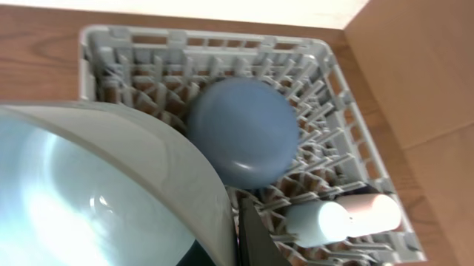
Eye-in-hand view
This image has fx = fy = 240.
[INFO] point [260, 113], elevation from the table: 0.114 m.
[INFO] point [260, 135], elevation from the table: 0.111 m.
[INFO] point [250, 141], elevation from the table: 0.110 m.
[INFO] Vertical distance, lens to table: 0.426 m.
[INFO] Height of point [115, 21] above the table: 0.000 m.
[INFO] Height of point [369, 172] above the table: 0.072 m.
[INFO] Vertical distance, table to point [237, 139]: 0.109 m.
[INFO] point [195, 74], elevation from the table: 0.020 m.
